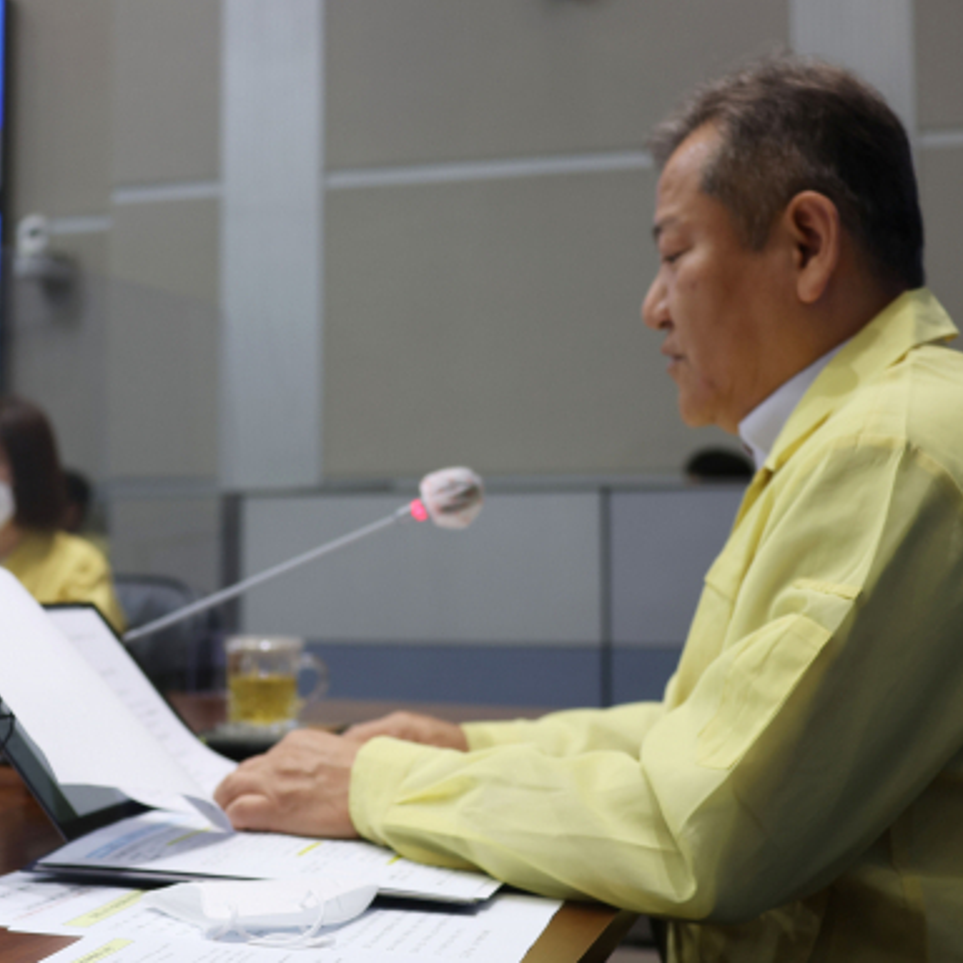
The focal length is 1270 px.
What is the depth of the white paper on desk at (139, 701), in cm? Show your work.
Edge pixels: (68, 606), (218, 784)
True size: about 21.4 cm
Apparent size = sqrt((218 - 68)^2 + (784 - 606)^2) = 233 px
Depth = focal length * true size / apparent size = 1270 * 21.4 / 233 = 116.6 cm
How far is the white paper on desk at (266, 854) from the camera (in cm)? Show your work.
Edge pixels: (42, 856), (498, 888)
True size: about 32.6 cm
Apparent size = sqrt((498 - 42)^2 + (888 - 856)^2) = 457 px
Depth = focal length * true size / apparent size = 1270 * 32.6 / 457 = 90.6 cm
